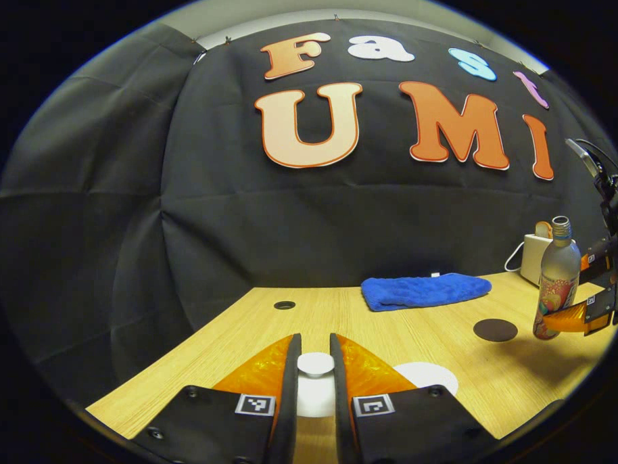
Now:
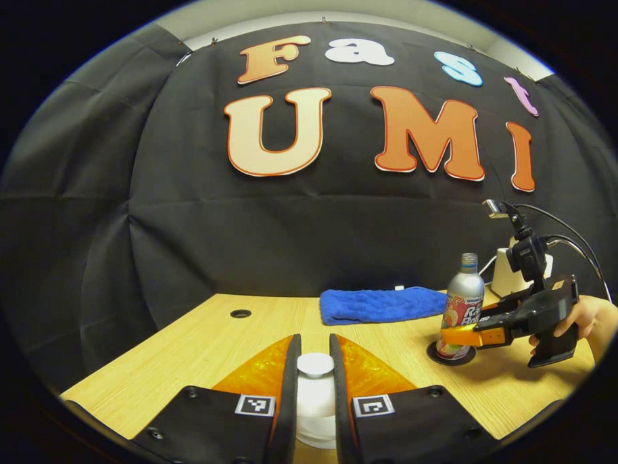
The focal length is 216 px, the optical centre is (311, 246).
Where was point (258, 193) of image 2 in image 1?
[297, 185]
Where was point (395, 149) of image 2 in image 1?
[427, 140]
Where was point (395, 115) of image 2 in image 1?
[424, 108]
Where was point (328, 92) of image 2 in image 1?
[359, 86]
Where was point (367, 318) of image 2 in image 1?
[413, 303]
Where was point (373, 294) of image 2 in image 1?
[413, 281]
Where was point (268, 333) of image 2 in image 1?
[317, 323]
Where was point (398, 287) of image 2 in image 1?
[434, 274]
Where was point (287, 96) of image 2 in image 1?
[319, 90]
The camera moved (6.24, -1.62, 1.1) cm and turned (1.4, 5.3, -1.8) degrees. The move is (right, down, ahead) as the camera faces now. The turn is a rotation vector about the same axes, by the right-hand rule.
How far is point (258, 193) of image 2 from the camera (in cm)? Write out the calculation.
Match in image 1: (297, 185)
Lens distortion: too large to triangulate
Depth by eye ~ 58.3 cm
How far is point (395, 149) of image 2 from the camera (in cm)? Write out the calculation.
Match in image 1: (427, 140)
Lens distortion: too large to triangulate
Depth by eye ~ 49.6 cm
